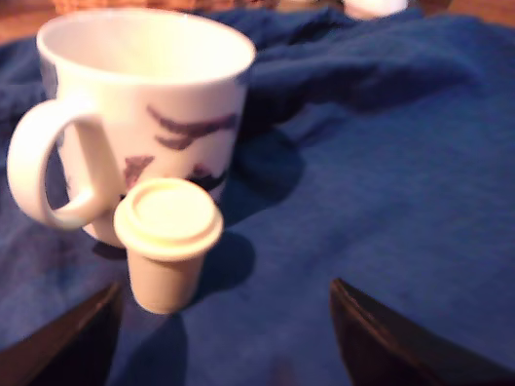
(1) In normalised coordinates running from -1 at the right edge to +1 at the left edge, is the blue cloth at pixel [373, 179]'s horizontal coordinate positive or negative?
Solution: negative
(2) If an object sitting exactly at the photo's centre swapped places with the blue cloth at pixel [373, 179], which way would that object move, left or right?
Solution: right
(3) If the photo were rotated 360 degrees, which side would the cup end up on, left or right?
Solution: left
